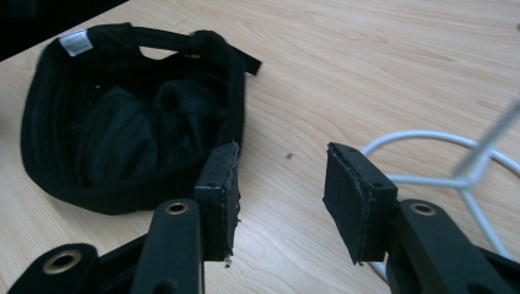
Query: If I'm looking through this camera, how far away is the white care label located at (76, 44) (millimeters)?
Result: 240 mm
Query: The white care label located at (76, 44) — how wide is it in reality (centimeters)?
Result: 2.3 cm
